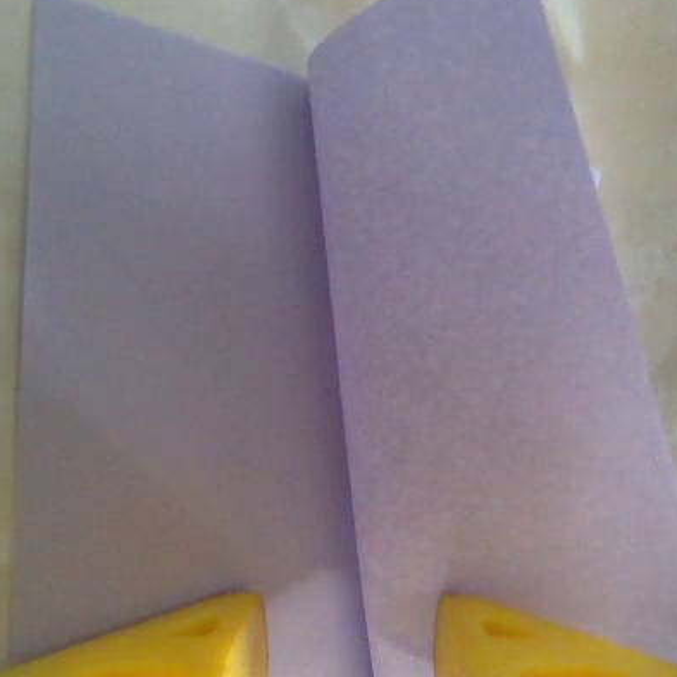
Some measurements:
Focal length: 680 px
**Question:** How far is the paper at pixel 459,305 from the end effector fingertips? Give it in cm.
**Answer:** 4.7

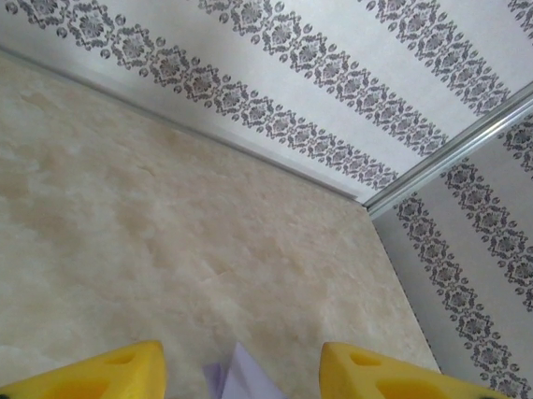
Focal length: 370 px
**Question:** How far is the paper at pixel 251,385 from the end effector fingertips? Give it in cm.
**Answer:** 35.1

